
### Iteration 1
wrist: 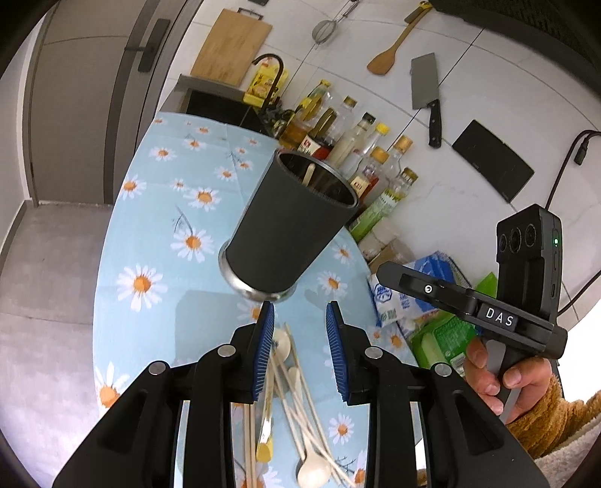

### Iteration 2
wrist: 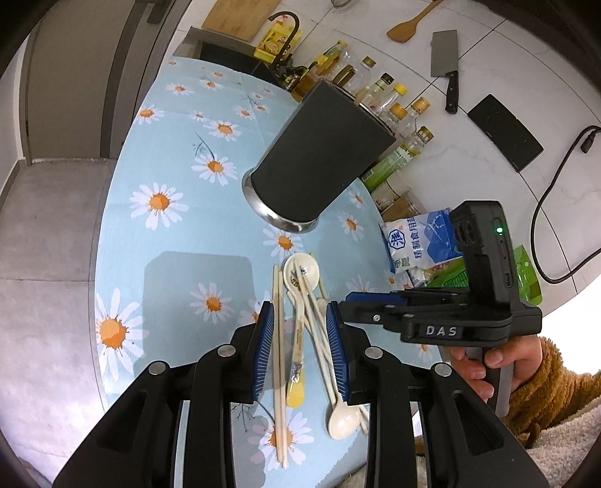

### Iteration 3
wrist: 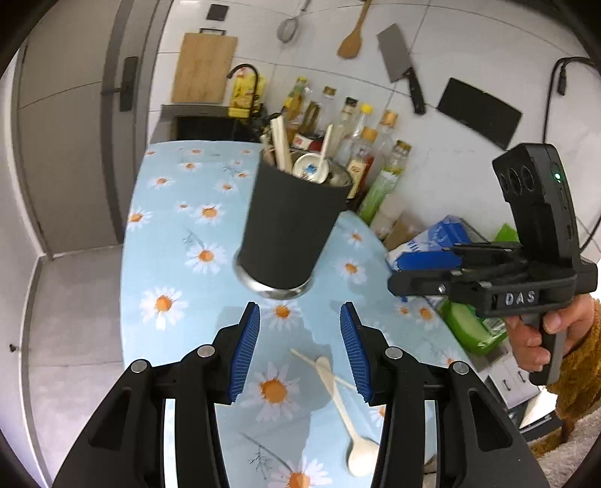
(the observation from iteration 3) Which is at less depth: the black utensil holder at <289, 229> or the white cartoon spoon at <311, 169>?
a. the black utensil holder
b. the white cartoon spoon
a. the black utensil holder
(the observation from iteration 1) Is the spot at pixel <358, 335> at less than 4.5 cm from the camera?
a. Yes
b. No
b. No
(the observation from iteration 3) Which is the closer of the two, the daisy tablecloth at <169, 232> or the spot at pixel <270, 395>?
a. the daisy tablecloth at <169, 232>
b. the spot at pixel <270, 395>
b. the spot at pixel <270, 395>
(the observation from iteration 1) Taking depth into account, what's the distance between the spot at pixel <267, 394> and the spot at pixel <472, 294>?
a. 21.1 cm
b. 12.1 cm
a. 21.1 cm
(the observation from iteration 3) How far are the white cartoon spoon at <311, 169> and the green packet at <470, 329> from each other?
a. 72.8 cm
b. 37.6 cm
b. 37.6 cm
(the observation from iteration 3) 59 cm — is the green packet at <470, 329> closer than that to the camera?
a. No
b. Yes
b. Yes
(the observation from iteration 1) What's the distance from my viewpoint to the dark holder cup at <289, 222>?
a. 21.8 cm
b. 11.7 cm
a. 21.8 cm
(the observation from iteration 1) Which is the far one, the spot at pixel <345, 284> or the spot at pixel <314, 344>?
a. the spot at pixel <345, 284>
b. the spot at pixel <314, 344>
a. the spot at pixel <345, 284>
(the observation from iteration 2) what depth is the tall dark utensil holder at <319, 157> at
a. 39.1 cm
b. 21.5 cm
b. 21.5 cm
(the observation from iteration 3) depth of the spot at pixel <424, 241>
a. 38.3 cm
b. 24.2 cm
a. 38.3 cm
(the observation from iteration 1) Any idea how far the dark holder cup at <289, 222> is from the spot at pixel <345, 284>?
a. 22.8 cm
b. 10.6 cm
a. 22.8 cm
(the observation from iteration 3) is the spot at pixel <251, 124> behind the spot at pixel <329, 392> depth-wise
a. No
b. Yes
b. Yes
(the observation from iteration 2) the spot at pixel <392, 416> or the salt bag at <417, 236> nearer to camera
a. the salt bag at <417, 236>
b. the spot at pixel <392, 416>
b. the spot at pixel <392, 416>
